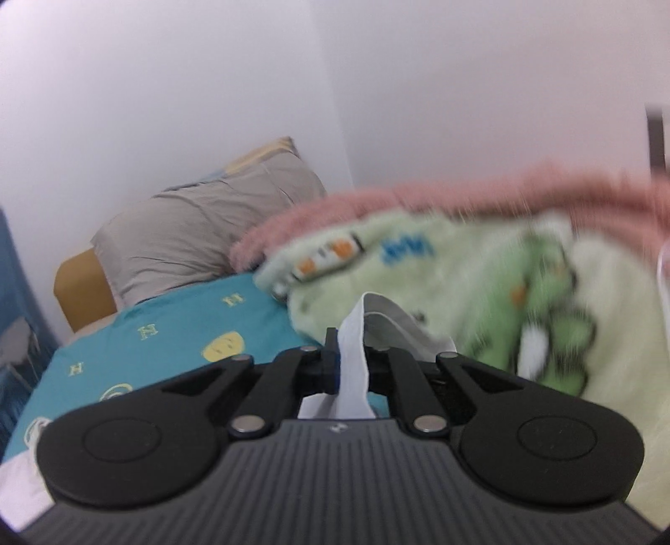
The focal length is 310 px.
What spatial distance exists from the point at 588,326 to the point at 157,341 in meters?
0.61

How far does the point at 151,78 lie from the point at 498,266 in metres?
1.08

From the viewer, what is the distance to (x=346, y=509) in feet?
0.12

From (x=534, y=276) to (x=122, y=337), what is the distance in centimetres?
69.2

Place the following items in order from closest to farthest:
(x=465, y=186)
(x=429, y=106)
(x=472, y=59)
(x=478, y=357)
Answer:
(x=478, y=357) < (x=465, y=186) < (x=472, y=59) < (x=429, y=106)

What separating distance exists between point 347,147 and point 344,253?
755mm

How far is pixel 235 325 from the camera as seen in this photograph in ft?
1.66

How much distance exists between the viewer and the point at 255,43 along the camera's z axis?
85.2 cm

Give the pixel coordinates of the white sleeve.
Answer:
(377, 306)

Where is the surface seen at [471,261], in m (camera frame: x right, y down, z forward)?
(0.124, 0.002, 0.278)

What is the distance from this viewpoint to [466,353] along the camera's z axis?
21.8cm

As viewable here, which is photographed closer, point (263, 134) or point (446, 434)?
point (446, 434)

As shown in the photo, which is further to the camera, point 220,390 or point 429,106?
point 429,106

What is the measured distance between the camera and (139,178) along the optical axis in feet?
2.65

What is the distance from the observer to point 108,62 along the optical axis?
2.156 feet

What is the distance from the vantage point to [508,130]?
47.3 cm

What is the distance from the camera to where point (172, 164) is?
84.5cm

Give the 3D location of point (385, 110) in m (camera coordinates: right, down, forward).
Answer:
(0.124, -0.410, 0.783)
